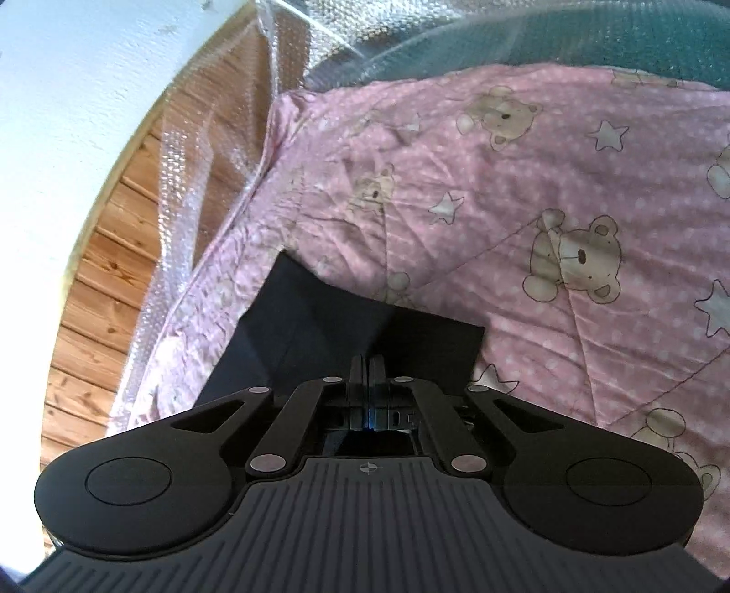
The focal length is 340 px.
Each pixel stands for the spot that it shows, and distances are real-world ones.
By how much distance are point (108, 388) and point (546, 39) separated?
854 millimetres

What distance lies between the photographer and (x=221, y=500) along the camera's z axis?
1.78 inches

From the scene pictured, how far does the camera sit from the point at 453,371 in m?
0.173

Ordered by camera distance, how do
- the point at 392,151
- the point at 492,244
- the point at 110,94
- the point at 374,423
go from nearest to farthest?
1. the point at 374,423
2. the point at 492,244
3. the point at 392,151
4. the point at 110,94

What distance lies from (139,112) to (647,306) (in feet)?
2.205

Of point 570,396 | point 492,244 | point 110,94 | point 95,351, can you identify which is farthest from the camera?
point 95,351

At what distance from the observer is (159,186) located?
0.474 metres

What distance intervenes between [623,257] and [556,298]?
4.4cm

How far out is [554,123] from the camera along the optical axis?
0.197m

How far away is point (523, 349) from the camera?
16.3cm

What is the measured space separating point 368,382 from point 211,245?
0.505 metres

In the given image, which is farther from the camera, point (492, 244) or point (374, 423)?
point (492, 244)

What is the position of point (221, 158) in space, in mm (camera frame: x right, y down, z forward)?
(-252, -220, 516)

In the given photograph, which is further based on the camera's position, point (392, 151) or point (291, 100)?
point (291, 100)

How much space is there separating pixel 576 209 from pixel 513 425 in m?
0.153

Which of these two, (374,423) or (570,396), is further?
(570,396)

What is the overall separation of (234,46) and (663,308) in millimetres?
674

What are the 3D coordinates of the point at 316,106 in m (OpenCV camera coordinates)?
(-0.084, -0.285, 0.482)

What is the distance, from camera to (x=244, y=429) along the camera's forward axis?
0.230ft

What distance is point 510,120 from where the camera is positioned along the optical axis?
0.731ft

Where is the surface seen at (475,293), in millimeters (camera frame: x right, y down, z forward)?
(62, 3, 196)

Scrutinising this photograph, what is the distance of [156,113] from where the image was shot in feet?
1.445

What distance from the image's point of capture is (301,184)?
0.411 m
